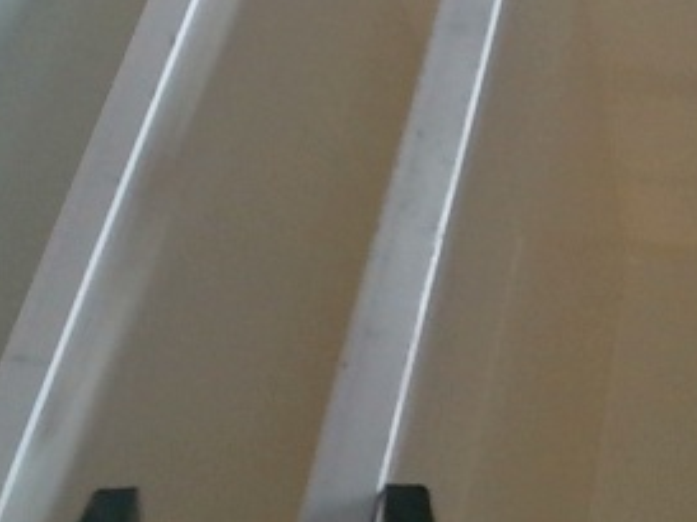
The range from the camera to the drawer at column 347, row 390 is 7 in.
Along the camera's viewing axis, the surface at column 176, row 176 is 8 in out.
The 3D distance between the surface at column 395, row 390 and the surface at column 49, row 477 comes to 3 in.
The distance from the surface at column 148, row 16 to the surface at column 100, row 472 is 4 in.
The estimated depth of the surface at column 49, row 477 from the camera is 7 in.
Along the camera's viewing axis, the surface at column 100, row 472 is 8 in out.
